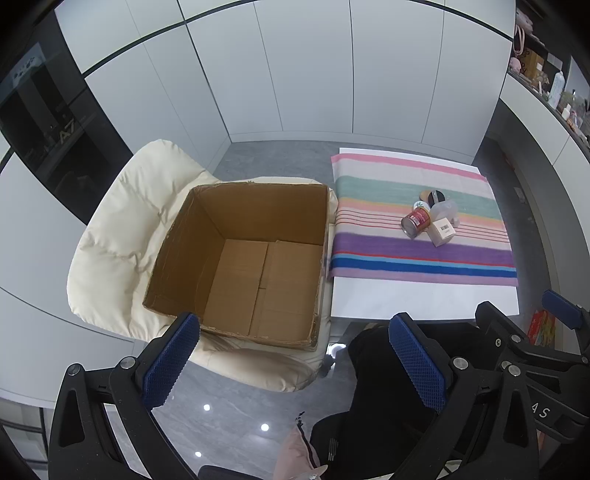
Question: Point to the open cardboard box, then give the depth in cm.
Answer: (242, 258), 59 centimeters

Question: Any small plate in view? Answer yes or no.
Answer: No

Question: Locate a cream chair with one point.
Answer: (114, 236)

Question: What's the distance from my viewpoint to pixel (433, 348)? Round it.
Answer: It's about 7 centimeters away.

